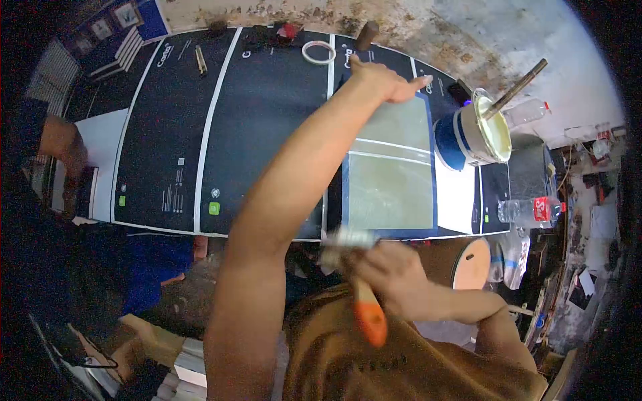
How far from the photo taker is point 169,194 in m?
0.38

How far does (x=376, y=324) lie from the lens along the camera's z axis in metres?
0.20

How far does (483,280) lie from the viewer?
2.938 ft

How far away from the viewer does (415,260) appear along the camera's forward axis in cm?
21.3

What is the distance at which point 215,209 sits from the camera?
0.39m

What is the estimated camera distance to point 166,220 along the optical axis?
37.1cm

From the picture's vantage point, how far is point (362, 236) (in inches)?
12.78
